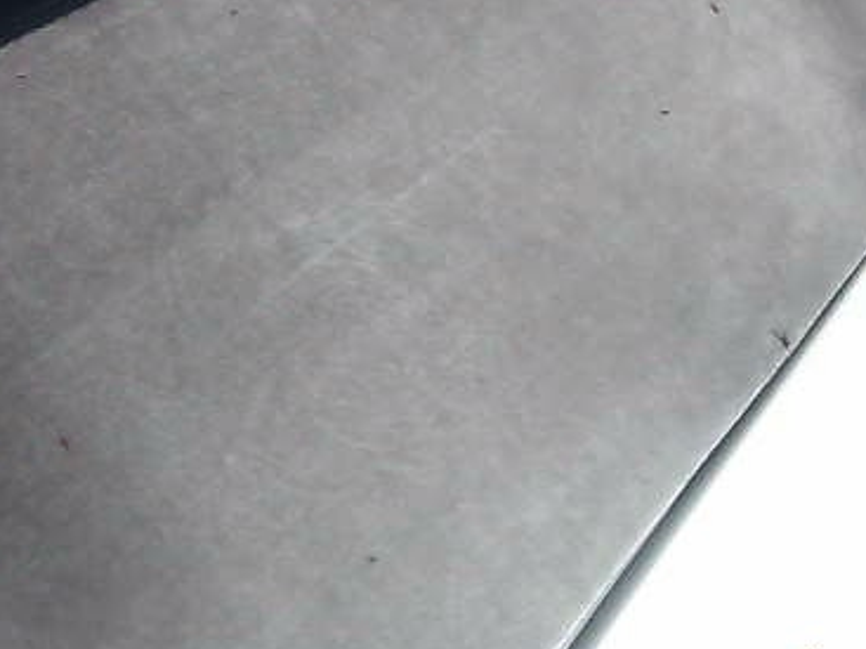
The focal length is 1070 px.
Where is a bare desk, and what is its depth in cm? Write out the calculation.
Pixel: (343, 341)
Endpoints: (4, 50), (638, 537)
Size in the image = √((638 − 4)² + (537 − 50)²) = 799 px
Actual size ≈ 25.2 cm
Distance from the camera = focal length × actual size ÷ size in the image = 1070 × 25.2 ÷ 799 = 33.7 cm
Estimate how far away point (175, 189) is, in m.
0.33
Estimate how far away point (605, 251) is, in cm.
40.8
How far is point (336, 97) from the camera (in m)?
0.37
